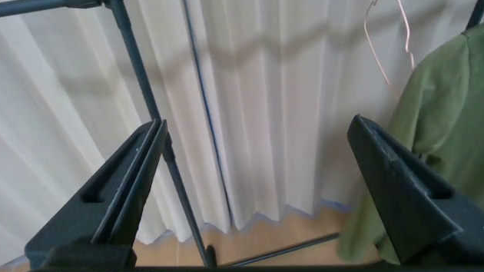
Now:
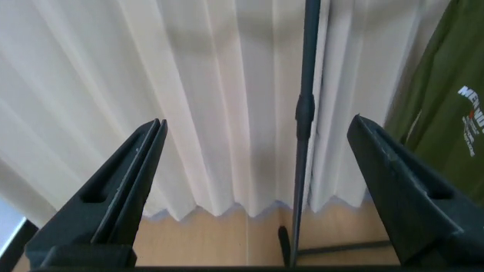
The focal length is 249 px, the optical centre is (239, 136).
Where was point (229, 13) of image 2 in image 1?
[111, 62]
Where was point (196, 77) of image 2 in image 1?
[98, 116]
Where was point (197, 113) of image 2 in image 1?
[105, 147]
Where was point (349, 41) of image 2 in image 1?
[219, 78]
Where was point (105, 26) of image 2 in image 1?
[1, 76]
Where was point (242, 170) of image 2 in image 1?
[162, 195]
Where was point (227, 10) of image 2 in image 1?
[109, 60]
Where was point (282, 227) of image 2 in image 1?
[210, 245]
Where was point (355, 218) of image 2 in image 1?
[276, 229]
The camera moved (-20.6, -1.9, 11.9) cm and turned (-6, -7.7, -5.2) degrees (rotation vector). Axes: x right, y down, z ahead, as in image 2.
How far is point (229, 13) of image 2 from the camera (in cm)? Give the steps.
Same point in image 1: (111, 62)
Lens distortion: small
Without the rotation = (111, 62) rotated by (6, 7.7, 5.2) degrees = (155, 28)
Shift in x = 155 - 229 = -74 px
Pixels from centre = 155 - 239 = -84 px
Depth = (focal length * move right - pixels from centre * move ahead) / shift = (249 * (-20.6) - (-84) * 11.9) / (-74) = (-5129.4 - (-999.6)) / (-74) = -4129.8 / (-74) = 55.8 cm
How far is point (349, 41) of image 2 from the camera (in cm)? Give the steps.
Same point in image 1: (219, 78)
Lens distortion: small
Without the rotation = (219, 78) rotated by (6, 7.7, 5.2) degrees = (259, 50)
Shift in x = 259 - 349 = -90 px
Pixels from centre = 259 - 239 = 20 px
Depth = (focal length * move right - pixels from centre * move ahead) / shift = (249 * (-20.6) - 20 * 11.9) / (-90) = (-5129.4 - 238) / (-90) = -5367.4 / (-90) = 59.6 cm
